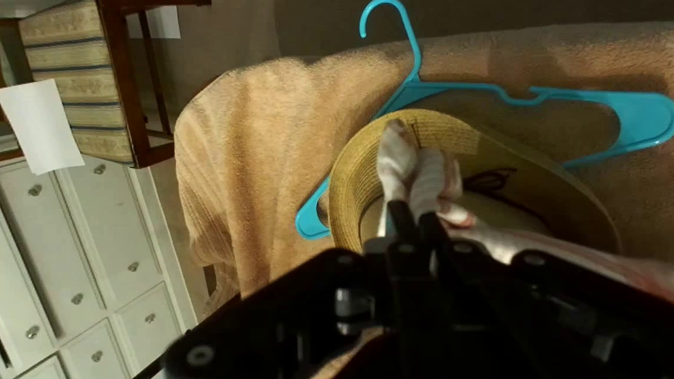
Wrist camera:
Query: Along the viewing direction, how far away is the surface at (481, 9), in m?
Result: ~0.97 m
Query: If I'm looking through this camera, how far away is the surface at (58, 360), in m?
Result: ~1.49 m
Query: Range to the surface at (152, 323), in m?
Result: ~1.83 m
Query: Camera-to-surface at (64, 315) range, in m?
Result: ~1.50 m
